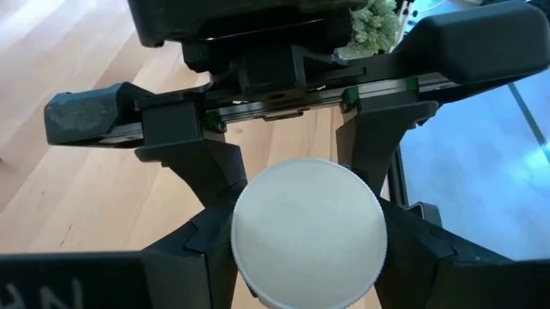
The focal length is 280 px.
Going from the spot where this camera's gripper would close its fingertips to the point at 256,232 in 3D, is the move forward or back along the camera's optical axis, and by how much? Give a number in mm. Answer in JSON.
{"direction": "back", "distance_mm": 18}

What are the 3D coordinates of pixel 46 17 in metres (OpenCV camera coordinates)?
(-0.415, -0.253, 0.496)

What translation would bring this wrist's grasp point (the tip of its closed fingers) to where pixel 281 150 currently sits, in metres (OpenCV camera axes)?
(-0.004, -0.030, 0.318)

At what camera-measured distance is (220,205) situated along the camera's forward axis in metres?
0.09

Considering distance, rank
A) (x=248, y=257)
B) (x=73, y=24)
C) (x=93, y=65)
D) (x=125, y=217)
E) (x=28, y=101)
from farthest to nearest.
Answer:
(x=73, y=24), (x=93, y=65), (x=28, y=101), (x=125, y=217), (x=248, y=257)

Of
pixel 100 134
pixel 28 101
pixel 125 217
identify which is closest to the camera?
pixel 100 134

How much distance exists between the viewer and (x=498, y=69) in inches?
3.56

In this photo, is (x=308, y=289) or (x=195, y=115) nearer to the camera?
(x=308, y=289)

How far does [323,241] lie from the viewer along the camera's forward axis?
9.2cm

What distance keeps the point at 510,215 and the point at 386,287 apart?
1.74 meters

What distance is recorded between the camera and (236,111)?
0.13 meters

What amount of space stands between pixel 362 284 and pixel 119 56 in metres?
0.54

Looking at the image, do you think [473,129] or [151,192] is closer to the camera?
[151,192]

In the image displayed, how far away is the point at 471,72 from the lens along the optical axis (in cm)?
9.1

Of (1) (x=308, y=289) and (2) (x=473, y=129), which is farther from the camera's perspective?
(2) (x=473, y=129)

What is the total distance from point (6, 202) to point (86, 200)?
0.269ft

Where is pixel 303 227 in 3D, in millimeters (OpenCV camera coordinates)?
(9, 23, 94)

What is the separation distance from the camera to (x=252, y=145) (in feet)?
1.38

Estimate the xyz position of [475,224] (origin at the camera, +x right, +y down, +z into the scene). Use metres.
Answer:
(0.950, 0.320, 1.317)

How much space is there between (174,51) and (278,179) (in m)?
0.50

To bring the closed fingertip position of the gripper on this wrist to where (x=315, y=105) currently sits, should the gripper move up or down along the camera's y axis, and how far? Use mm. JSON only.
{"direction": "up", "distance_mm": 44}

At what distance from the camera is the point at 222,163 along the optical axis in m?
0.13

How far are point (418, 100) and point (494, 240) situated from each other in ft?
5.13

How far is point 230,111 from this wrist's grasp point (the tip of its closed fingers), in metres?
0.06

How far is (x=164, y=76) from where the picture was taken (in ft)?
1.54

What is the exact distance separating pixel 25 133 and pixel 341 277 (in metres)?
0.46

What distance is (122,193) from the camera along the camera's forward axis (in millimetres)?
346
